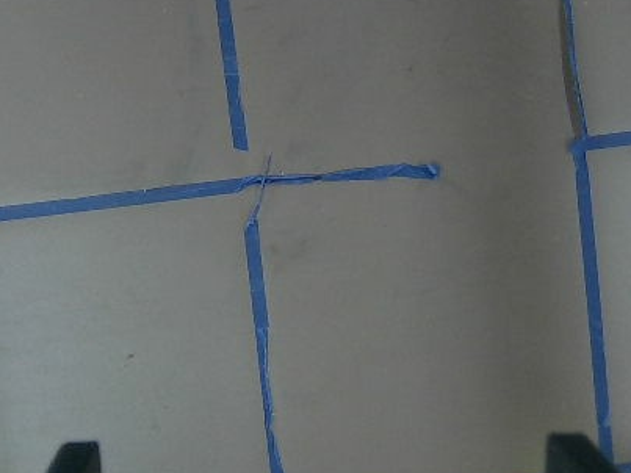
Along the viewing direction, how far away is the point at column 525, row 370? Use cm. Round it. 54 centimeters
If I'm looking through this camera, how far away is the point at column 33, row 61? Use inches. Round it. 19 inches
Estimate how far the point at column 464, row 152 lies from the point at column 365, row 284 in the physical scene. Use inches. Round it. 5 inches
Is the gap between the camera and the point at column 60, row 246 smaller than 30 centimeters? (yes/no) No
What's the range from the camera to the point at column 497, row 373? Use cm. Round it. 54 centimeters
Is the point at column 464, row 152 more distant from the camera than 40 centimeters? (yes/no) Yes
